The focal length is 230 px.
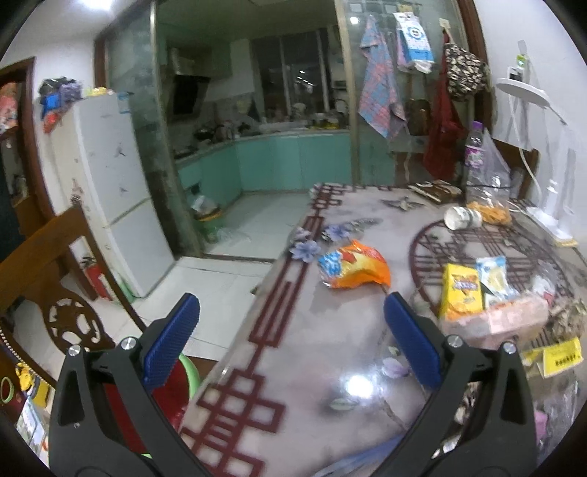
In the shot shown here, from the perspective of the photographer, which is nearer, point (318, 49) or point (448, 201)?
point (448, 201)

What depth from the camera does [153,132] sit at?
1.298 meters

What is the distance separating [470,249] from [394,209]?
23.2 cm

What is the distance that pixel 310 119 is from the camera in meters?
2.696

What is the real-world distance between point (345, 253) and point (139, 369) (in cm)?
27.9

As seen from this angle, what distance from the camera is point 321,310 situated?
0.301 m

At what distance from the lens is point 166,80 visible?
1.689 m

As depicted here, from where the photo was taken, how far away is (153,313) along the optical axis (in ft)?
4.114

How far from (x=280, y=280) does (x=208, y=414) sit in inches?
9.33

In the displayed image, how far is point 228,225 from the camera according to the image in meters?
2.235

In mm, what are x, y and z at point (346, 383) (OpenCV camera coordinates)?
(59, 168, 200)

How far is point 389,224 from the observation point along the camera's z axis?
0.483 m

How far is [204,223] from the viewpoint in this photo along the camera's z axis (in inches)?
73.15

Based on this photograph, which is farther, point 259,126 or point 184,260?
point 259,126

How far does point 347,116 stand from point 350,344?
2.892 m

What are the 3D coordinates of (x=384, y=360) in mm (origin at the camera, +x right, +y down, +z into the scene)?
(107, 152, 216)

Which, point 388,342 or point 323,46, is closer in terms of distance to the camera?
point 388,342
